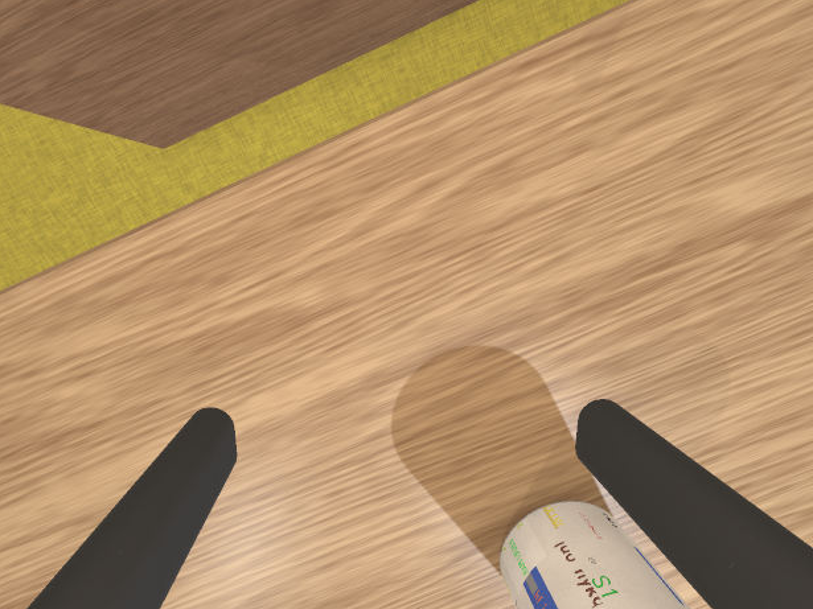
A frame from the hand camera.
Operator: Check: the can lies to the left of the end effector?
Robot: Nope
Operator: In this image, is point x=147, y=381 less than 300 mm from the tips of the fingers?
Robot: Yep
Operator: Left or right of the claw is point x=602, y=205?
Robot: Right
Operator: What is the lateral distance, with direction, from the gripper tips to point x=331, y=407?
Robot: Left 28 mm
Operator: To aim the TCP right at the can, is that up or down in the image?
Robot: Down
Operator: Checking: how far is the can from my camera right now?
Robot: 192 mm
